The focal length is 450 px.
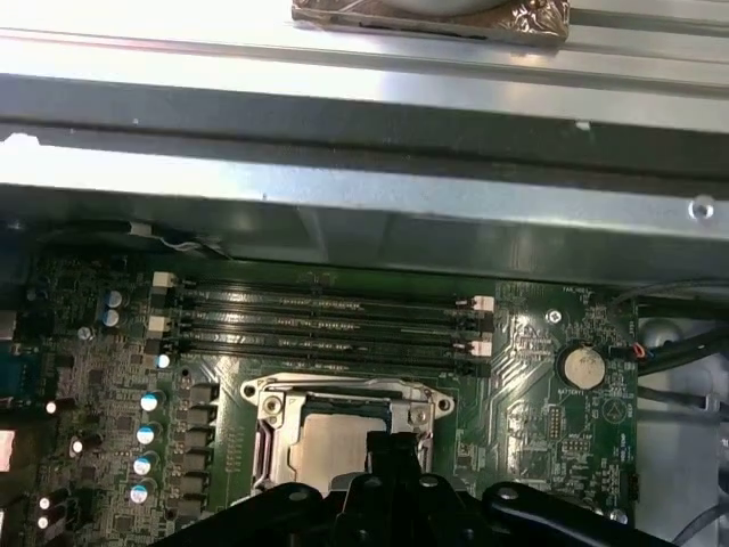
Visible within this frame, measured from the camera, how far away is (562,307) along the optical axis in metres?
0.23

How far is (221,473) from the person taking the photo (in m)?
0.21

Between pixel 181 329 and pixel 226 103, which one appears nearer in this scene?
pixel 226 103

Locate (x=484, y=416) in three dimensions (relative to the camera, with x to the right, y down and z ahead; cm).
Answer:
(6.0, 6.7, 21.9)

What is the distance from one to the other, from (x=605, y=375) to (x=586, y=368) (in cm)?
1.5

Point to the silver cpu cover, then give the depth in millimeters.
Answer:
(270, 424), 214 millimeters

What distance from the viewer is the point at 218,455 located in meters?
0.21

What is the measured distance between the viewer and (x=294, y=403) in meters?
0.21

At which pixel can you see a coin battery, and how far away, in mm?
(582, 365), 216 mm

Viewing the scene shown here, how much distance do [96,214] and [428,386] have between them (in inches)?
6.28

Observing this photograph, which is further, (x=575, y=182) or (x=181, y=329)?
(x=181, y=329)

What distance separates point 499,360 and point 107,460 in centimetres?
19.4

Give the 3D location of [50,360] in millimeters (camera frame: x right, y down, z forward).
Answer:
(-150, 40, 216)

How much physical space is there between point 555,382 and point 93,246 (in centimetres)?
23.1

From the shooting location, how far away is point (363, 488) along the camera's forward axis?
11.0 cm

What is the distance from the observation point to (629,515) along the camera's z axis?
216mm

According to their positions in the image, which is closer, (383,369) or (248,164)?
(248,164)

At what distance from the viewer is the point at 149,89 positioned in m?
0.07

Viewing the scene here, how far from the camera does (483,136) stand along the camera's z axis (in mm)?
75
